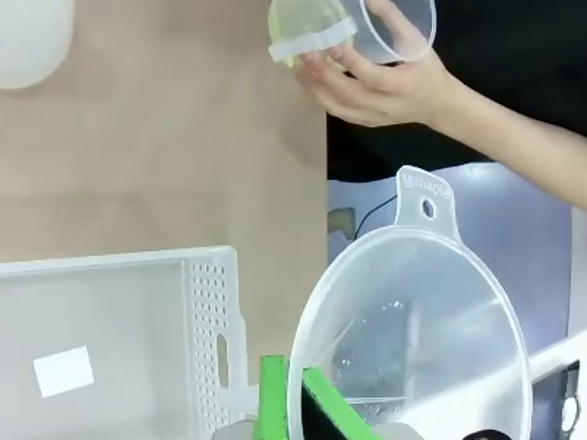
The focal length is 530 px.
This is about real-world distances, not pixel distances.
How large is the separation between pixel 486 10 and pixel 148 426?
559 mm

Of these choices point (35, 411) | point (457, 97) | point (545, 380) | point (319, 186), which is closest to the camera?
point (35, 411)

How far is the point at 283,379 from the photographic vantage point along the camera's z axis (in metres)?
0.134

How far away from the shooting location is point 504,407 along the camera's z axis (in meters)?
0.169

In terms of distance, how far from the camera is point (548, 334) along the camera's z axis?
9.698 ft

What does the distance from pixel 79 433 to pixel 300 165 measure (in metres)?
0.360

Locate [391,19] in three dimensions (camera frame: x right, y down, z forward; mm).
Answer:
(77, -158, 393)

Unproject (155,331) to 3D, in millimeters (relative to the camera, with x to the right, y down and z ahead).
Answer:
(-129, 103, 479)

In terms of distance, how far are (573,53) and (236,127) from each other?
0.361 meters

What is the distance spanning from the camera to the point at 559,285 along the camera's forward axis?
10.006ft

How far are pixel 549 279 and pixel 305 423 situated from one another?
10.614 ft

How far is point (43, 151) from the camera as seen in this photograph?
41.7 centimetres

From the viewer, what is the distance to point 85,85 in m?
0.439

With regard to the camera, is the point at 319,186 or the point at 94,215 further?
the point at 319,186

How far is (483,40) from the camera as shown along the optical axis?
545 mm

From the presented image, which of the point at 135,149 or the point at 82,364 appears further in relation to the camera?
the point at 135,149

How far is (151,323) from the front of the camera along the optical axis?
0.477 metres
